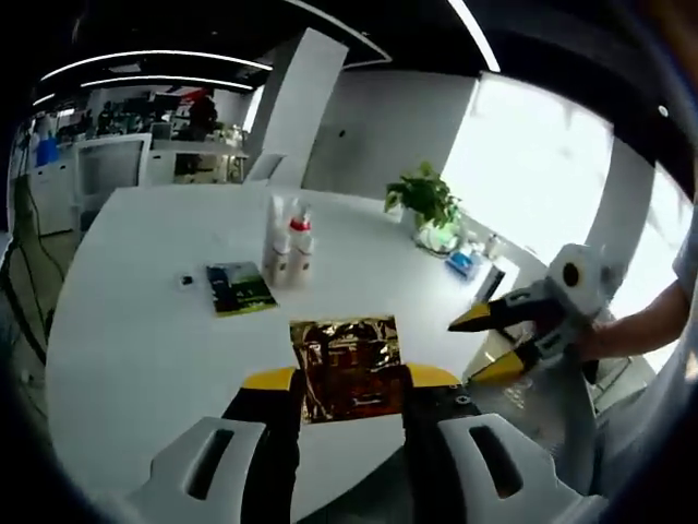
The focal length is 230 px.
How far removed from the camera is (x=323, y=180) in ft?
11.708

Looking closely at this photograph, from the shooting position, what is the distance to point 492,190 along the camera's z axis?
2.063m

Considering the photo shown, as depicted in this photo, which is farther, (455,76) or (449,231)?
(455,76)

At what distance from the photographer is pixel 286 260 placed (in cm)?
43.6

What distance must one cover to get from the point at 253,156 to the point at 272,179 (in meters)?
0.407

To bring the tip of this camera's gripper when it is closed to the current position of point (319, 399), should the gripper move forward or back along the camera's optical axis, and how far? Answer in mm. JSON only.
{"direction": "back", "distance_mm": 18}

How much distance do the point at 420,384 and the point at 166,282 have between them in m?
0.465

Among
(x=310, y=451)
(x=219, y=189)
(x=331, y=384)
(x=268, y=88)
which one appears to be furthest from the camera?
(x=268, y=88)

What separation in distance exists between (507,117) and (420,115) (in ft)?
3.619

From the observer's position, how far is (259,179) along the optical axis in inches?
68.40

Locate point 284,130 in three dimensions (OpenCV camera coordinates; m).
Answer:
(-0.853, -1.621, 2.451)

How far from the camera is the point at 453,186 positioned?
237.3 centimetres

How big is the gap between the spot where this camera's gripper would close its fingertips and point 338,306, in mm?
353

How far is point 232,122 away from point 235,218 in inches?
235.49

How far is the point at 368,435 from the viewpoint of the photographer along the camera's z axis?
0.243 meters

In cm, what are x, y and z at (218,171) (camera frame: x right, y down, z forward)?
(-262.6, -174.9, 373.5)

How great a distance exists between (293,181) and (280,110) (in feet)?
3.398

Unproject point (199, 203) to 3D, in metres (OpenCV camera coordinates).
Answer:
(-0.555, -0.209, 0.683)

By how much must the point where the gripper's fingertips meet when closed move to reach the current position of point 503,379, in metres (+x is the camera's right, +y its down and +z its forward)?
(0.125, 0.046, 0.017)

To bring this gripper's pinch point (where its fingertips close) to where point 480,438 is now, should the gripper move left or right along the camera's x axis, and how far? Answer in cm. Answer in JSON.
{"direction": "right", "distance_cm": 4.1}

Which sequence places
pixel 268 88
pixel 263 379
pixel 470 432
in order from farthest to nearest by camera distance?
pixel 268 88 → pixel 263 379 → pixel 470 432

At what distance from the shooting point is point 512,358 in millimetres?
154

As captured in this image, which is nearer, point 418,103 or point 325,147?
point 418,103

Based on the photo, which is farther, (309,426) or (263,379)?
(309,426)

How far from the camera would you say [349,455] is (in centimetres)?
21.0

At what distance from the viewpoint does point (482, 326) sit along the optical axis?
20.2 centimetres

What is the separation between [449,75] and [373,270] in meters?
2.943
